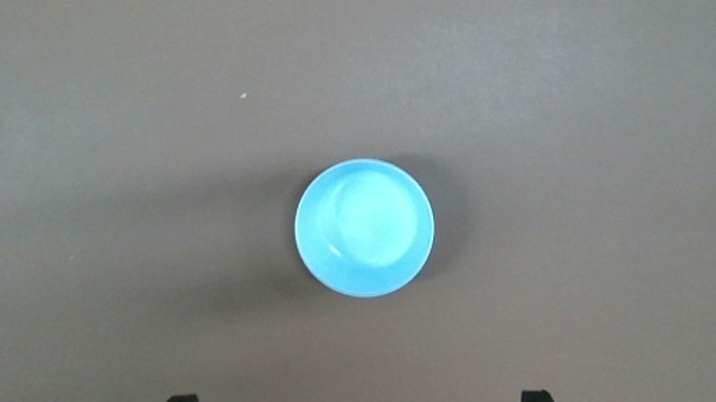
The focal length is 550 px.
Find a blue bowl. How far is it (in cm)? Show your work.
Pixel: (363, 222)
Opposite edges: (296, 227), (433, 227)
Span in the image = 433 − 296 = 137 px
True span ≈ 12.4 cm
Distance from the camera = focal length × true span ÷ span in the image = 550 × 12.4 ÷ 137 = 49.8 cm
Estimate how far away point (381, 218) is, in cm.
50.7
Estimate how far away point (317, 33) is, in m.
0.486
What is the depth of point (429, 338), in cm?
52.8
